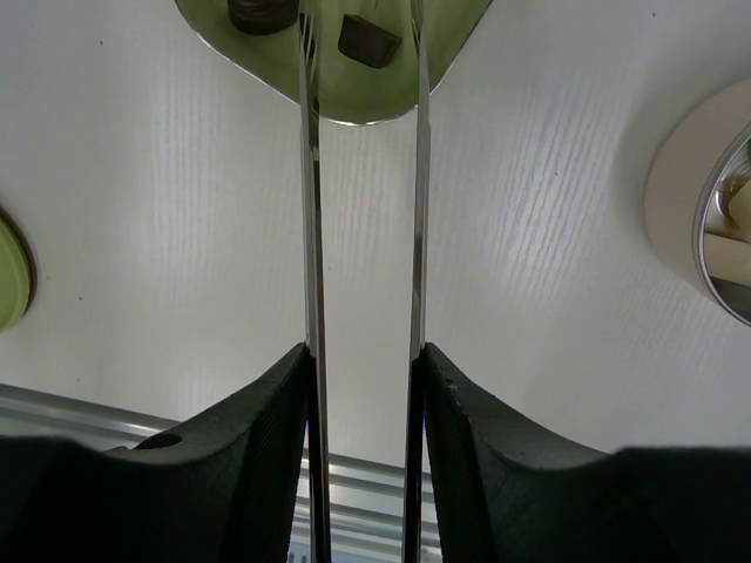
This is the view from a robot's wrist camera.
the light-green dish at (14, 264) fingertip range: 28.2cm.
